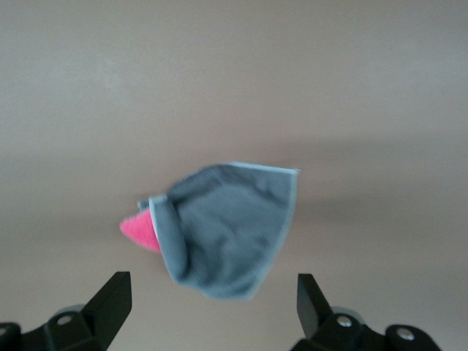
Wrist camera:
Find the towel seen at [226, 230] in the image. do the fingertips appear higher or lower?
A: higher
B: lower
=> B: lower
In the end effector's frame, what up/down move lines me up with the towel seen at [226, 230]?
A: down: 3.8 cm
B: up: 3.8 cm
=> A: down: 3.8 cm
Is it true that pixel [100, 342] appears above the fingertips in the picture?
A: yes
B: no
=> B: no
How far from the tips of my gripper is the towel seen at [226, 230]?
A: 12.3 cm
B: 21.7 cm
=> B: 21.7 cm
